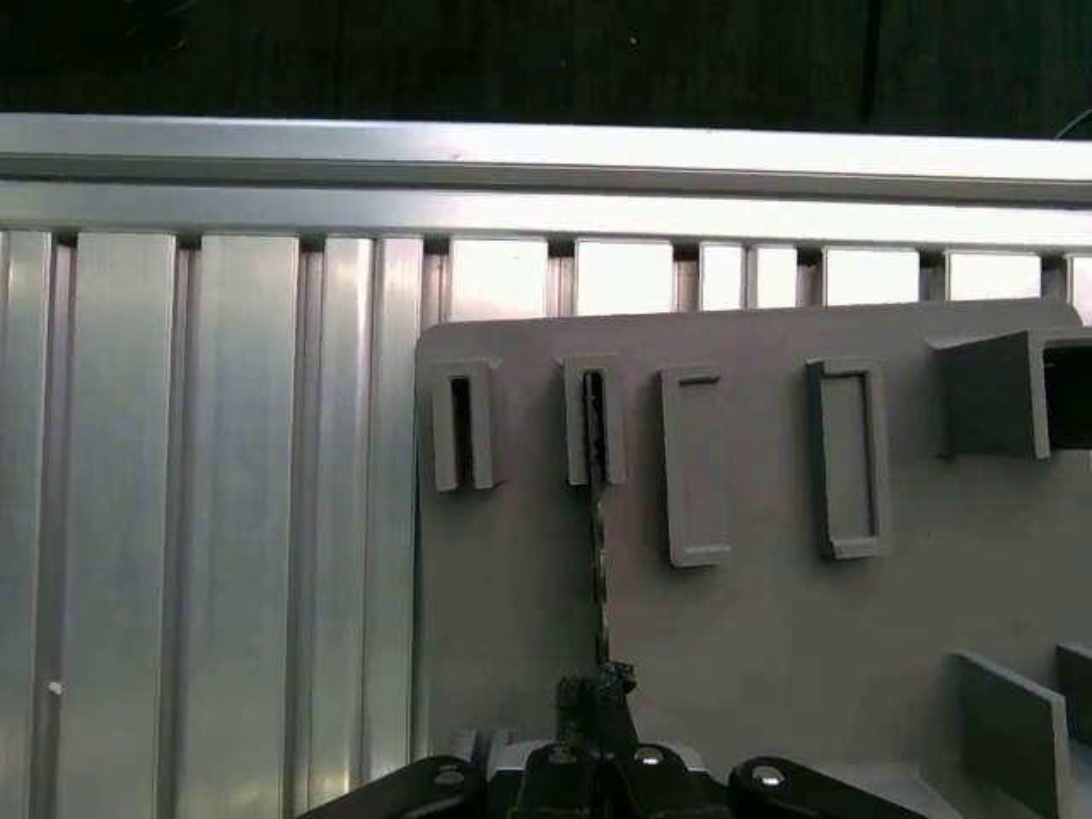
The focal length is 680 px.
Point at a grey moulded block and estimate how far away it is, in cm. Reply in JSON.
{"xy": [850, 473], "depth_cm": 19.7}
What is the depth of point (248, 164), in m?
0.214
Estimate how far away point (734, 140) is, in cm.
21.5
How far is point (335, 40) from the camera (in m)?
1.055
